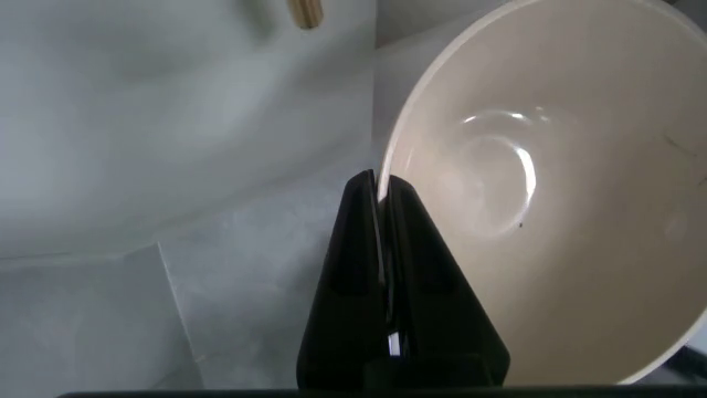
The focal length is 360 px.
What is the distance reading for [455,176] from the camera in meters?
0.178

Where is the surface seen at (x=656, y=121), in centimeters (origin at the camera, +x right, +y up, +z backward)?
(12.6, 3.4, -14.9)

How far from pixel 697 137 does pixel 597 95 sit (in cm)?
3.9

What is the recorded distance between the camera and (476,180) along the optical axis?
181mm

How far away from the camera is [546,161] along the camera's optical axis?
0.179 meters

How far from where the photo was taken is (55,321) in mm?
418

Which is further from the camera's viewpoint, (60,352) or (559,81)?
(60,352)

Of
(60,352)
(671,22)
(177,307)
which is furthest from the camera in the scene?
(177,307)

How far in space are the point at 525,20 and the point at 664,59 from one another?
0.180 ft

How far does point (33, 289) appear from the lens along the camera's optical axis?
1.331 feet

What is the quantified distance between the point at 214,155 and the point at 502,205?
25.5 centimetres

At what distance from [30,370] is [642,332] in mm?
526

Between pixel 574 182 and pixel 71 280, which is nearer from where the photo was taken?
pixel 574 182

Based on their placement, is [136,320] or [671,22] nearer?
[671,22]

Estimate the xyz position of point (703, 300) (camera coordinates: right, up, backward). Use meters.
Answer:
(0.129, -0.036, -0.132)

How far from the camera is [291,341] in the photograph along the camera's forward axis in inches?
27.46

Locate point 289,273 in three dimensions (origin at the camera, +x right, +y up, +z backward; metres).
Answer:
(-0.122, -0.136, -0.702)

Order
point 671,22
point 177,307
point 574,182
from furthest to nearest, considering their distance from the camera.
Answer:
point 177,307 > point 574,182 > point 671,22

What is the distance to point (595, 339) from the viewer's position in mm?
150

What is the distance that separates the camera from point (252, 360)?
694 mm

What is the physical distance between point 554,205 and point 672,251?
49mm

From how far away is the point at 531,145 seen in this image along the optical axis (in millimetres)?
178

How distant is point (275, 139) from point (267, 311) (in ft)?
1.461
